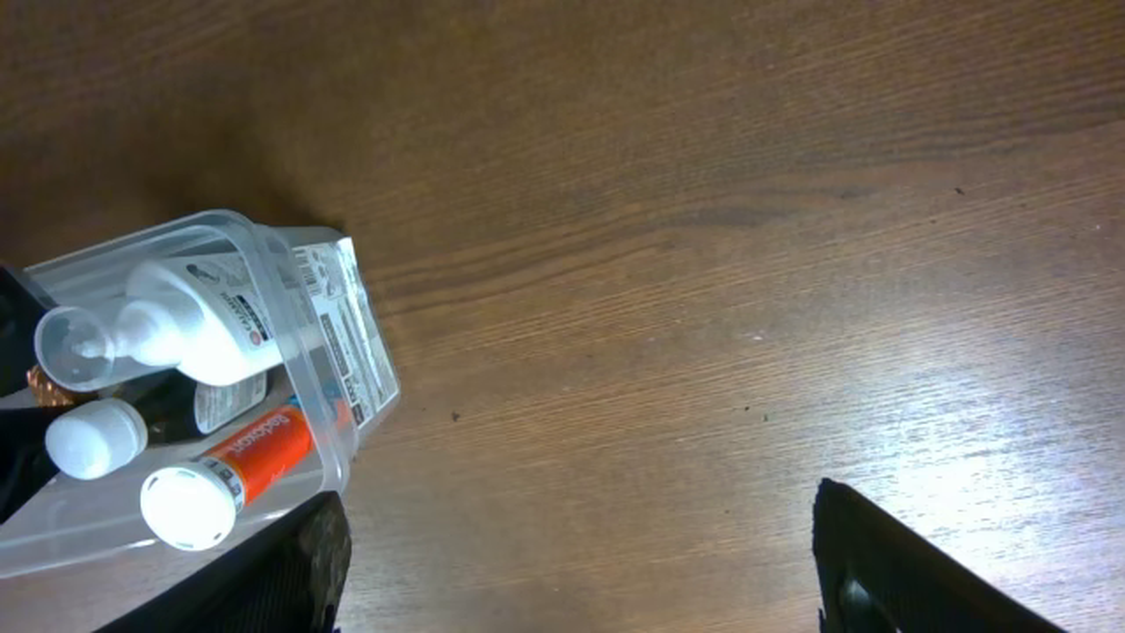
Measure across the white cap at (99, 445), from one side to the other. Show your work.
Physical size ~ 2.9 cm
Opposite edges: (81, 407), (112, 470)
Apparent size = sqrt((112 - 81)**2 + (470 - 407)**2) = 70 px
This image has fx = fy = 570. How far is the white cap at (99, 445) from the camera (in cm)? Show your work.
Distance = focal length * physical size / apparent size = 570 * 2.9 / 70 = 23.6 cm
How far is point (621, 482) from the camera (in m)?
0.33
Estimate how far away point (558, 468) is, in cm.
33.4
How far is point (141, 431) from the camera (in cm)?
24.7
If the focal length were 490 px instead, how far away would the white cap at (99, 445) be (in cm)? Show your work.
Distance = focal length * physical size / apparent size = 490 * 2.9 / 70 = 20.3 cm
